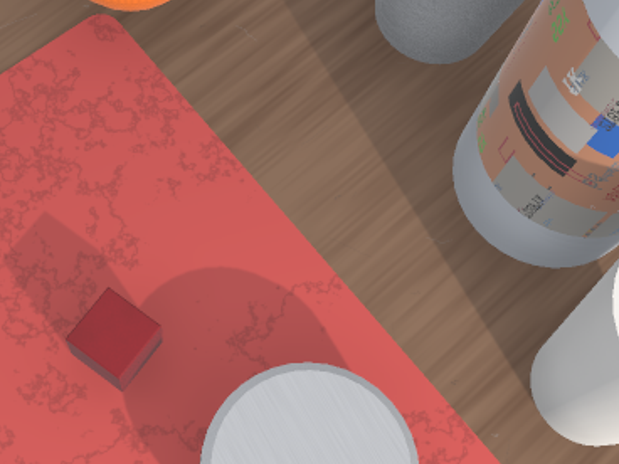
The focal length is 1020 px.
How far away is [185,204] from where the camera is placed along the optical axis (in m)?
0.454

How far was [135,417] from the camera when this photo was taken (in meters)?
0.418

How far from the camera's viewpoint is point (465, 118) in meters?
0.487

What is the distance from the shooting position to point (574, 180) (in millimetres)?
387

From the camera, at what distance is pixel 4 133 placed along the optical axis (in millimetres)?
455

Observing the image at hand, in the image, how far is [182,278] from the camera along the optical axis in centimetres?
44.2

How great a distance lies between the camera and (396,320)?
44.8 cm

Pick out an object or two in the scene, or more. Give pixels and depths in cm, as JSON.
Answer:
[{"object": "block", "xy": [115, 338], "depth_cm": 40.1}]

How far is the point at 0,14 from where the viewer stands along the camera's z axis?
0.476 metres
